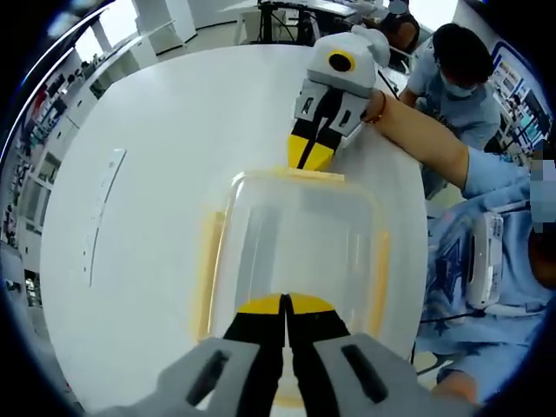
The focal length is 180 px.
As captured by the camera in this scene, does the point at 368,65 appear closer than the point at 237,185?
Yes

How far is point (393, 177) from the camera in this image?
23.9cm

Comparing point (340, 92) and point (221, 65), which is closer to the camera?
point (340, 92)

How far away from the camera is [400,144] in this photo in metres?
0.252

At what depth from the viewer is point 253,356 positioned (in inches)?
1.81

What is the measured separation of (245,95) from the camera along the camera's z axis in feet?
0.981

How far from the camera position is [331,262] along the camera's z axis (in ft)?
0.665

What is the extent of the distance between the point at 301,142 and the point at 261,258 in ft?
0.444

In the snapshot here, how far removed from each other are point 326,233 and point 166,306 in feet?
0.766

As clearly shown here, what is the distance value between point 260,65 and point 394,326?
0.567 m

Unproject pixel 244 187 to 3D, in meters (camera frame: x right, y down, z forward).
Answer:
(-0.050, -0.026, 0.235)

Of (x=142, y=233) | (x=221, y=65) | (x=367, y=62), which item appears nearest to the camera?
(x=367, y=62)

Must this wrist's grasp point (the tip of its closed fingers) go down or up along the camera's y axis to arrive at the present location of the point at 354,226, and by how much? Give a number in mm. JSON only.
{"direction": "up", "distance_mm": 27}

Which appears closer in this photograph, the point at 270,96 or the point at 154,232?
the point at 154,232

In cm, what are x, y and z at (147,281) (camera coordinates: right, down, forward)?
(-19.3, 10.6, 19.1)

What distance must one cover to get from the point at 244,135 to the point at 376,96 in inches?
8.39

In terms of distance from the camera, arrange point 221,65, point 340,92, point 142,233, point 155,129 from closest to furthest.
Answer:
point 340,92
point 142,233
point 155,129
point 221,65

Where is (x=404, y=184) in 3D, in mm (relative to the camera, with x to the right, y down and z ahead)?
(187, -35, 235)

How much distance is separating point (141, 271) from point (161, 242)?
0.060 metres

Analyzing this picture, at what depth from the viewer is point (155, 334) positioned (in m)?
0.165

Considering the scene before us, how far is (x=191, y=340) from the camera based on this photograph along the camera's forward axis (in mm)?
168

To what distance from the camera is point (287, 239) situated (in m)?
0.213

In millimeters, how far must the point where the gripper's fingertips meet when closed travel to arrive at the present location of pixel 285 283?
80

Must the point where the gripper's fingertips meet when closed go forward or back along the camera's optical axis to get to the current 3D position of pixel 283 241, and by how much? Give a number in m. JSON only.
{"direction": "forward", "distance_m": 0.088}

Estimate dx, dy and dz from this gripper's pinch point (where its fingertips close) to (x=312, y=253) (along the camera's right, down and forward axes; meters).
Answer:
(0.037, 0.003, 0.083)

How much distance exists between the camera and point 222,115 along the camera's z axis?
0.928 feet

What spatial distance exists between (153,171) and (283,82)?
300 mm
